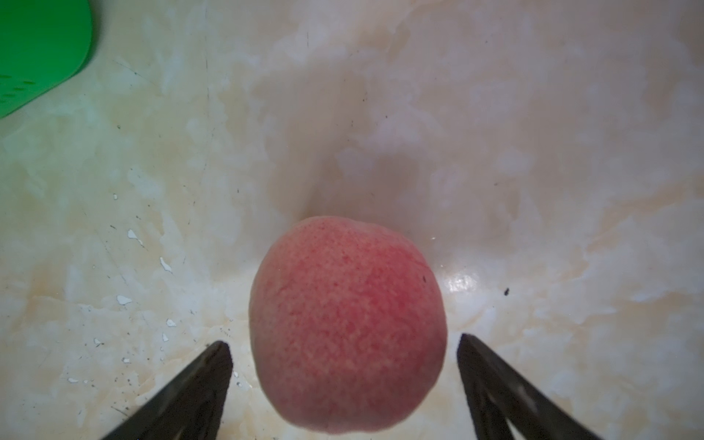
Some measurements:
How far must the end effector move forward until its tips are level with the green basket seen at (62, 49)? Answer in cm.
8.7
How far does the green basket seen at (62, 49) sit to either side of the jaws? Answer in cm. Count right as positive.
-14.9
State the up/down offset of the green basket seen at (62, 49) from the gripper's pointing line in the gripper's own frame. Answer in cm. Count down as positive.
-10.2
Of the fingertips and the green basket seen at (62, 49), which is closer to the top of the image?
the green basket seen at (62, 49)
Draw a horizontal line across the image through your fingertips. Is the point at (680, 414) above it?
no
